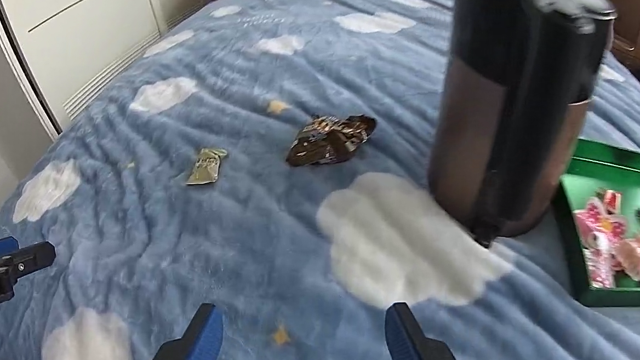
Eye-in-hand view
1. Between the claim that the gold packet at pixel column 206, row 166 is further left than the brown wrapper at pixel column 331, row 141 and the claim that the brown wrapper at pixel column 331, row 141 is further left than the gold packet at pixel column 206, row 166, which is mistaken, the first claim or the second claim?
the second claim
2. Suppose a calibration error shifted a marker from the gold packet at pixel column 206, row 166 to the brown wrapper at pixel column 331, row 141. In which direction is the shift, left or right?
right
